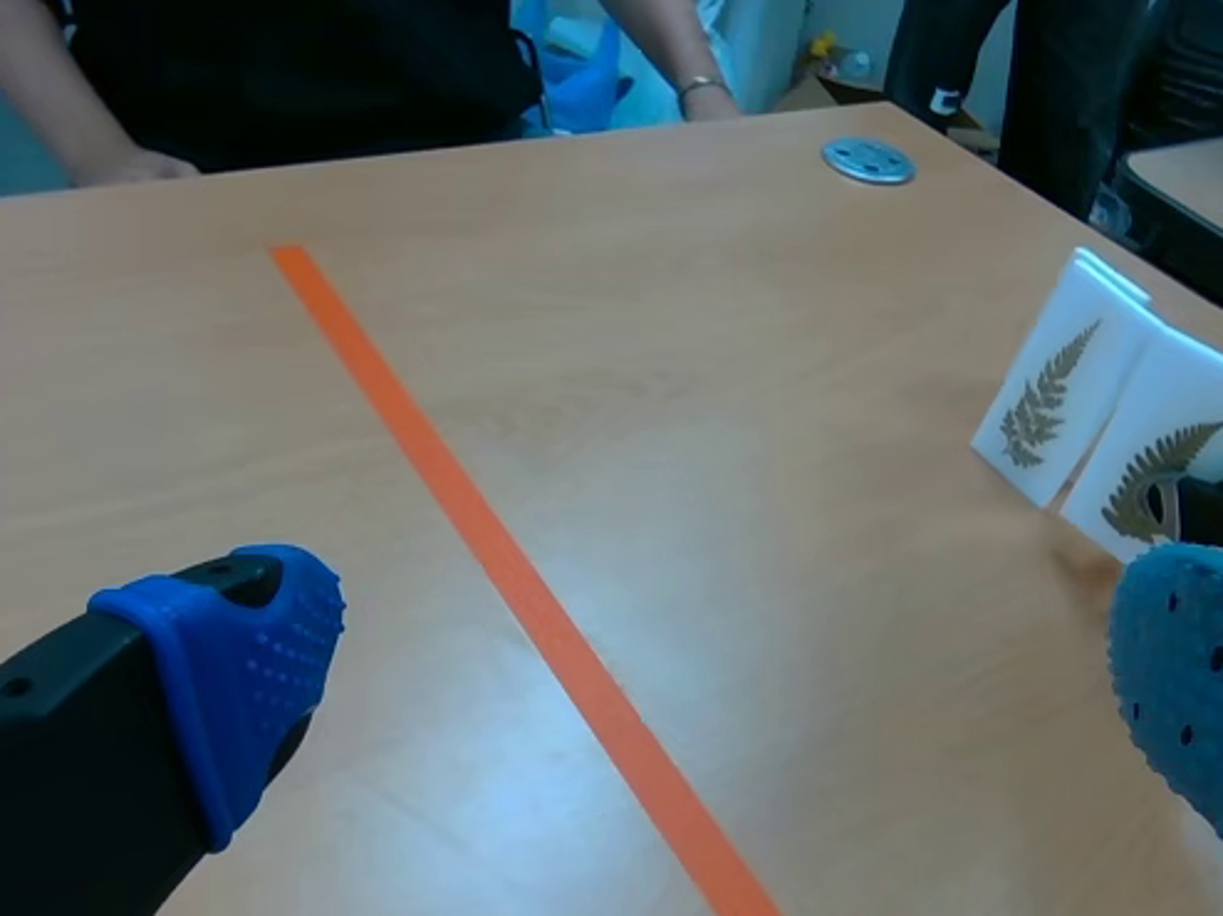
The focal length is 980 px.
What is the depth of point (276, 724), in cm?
9.8
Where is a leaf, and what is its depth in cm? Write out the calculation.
Location: (1028, 427)
Endpoints: (1010, 458), (1092, 323)
Apparent size = √((1092 − 1010)² + (458 − 323)²) = 158 px
Real size ≈ 7.9 cm
Depth = focal length × real size / apparent size = 980 × 7.9 / 158 = 49.0 cm
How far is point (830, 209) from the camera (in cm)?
67.2
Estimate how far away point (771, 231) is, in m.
0.626
